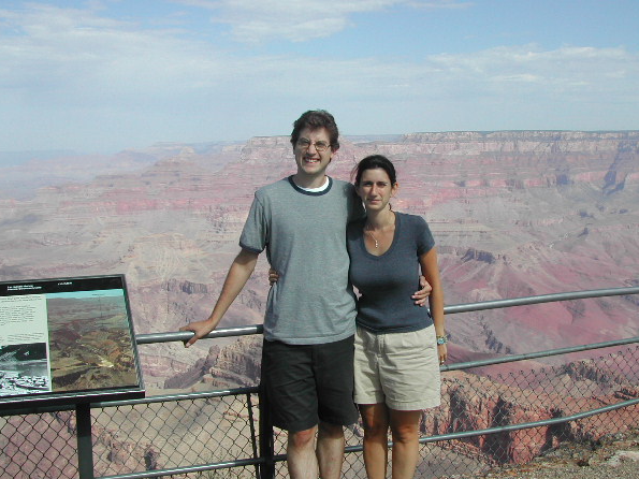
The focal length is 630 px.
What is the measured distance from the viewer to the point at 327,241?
283 centimetres

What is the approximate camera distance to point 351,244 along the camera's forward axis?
115 inches

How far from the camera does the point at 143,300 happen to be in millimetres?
61656

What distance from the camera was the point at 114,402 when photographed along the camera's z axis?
3.14 meters

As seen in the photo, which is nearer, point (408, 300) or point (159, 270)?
point (408, 300)

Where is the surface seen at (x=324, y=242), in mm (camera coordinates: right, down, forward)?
(24, 12, 2830)

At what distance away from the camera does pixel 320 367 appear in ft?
9.44

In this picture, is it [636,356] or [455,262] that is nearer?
[636,356]

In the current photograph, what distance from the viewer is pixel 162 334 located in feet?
10.1

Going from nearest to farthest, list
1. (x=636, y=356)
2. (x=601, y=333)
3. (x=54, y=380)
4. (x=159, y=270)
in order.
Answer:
(x=54, y=380)
(x=636, y=356)
(x=601, y=333)
(x=159, y=270)

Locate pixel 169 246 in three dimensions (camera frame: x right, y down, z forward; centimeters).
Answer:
(-1739, 81, 7335)

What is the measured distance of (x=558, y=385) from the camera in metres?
24.4

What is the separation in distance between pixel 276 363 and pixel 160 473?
101 centimetres

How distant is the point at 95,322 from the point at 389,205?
57.7 inches

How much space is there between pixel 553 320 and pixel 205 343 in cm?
3250

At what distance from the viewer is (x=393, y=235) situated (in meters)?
2.91

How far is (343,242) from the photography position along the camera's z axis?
2.89 m

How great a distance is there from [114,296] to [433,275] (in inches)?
59.2

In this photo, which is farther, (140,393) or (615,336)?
(615,336)

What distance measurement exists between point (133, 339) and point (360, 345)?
104 centimetres

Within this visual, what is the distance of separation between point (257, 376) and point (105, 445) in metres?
9.50

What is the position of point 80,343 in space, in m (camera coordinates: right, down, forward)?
(-1.06, 0.46, 2.81)

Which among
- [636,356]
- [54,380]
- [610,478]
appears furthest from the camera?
[636,356]
